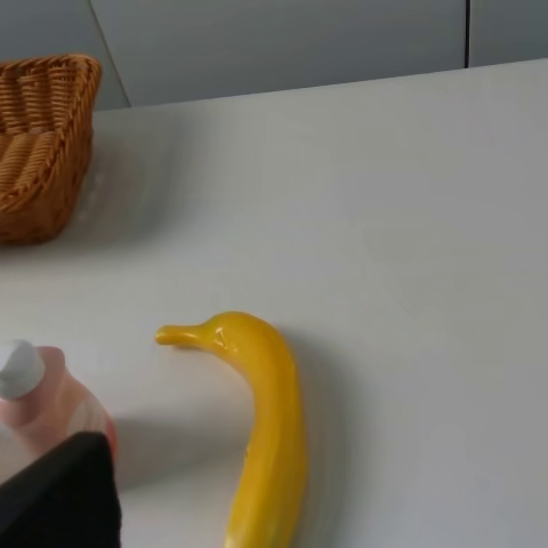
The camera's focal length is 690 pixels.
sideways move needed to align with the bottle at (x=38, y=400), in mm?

Left 155 mm.

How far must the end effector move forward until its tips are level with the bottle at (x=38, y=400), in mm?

201 mm.

